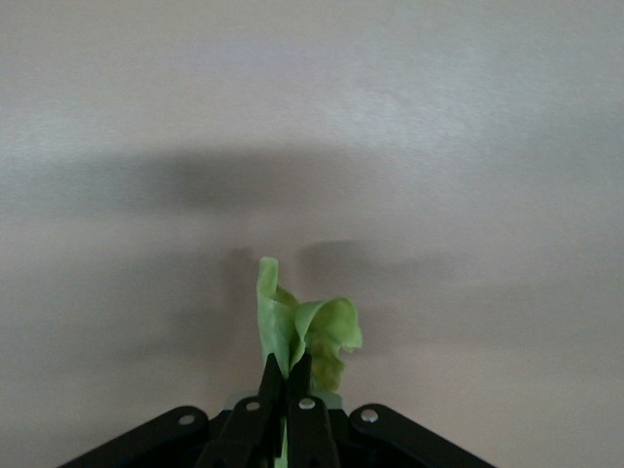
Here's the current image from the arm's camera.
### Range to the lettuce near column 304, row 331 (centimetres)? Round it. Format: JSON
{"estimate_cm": 14}

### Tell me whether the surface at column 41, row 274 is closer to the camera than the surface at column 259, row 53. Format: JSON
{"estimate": false}

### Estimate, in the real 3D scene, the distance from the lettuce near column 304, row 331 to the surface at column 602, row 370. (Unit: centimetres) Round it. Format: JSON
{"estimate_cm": 17}

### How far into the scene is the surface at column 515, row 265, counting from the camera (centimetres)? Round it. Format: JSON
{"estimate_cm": 19}

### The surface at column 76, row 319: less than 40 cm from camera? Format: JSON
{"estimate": true}

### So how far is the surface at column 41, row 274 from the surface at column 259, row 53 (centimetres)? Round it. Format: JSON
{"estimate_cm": 16}

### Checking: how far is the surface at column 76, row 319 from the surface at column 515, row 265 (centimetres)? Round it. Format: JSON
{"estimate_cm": 23}

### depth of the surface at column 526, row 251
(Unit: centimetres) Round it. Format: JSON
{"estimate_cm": 19}

